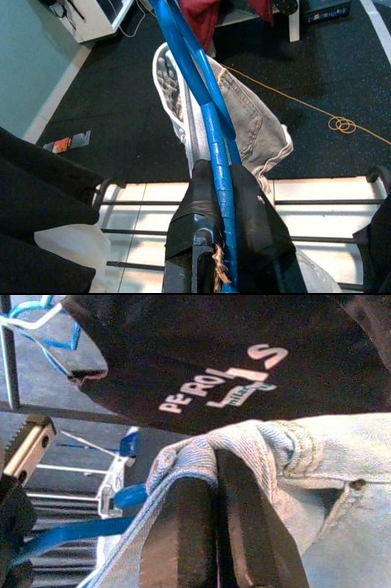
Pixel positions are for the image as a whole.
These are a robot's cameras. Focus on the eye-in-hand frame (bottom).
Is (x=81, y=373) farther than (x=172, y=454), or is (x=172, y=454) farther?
(x=81, y=373)

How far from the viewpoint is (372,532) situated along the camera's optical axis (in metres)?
0.135

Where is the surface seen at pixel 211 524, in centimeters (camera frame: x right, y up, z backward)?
(0.3, -1.7, -7.3)

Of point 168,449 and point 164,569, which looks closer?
point 164,569

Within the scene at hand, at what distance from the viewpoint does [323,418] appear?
12.0 centimetres

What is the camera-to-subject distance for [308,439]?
0.108 meters

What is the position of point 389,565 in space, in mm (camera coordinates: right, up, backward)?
(77, -49, -145)

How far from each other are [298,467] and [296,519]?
2.3 cm

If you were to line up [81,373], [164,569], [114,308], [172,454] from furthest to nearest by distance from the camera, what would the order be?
[81,373] > [114,308] > [172,454] > [164,569]

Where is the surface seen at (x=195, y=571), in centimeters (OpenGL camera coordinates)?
(0.0, -2.2, -6.2)

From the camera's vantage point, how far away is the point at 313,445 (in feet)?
0.354

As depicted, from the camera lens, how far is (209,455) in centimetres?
9.1

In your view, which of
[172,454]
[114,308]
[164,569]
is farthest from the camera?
[114,308]

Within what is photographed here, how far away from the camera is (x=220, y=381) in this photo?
429 millimetres

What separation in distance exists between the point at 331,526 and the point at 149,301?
20.4 centimetres

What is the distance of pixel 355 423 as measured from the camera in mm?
122

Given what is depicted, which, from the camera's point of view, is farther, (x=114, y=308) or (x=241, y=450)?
(x=114, y=308)

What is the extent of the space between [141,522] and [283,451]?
1.80 inches

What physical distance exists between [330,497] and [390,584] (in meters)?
0.055

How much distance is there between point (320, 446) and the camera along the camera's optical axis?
0.357 ft

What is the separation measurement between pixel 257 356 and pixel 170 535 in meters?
0.307

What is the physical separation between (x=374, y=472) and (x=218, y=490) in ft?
0.216

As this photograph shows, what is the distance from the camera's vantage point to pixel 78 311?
0.260 meters
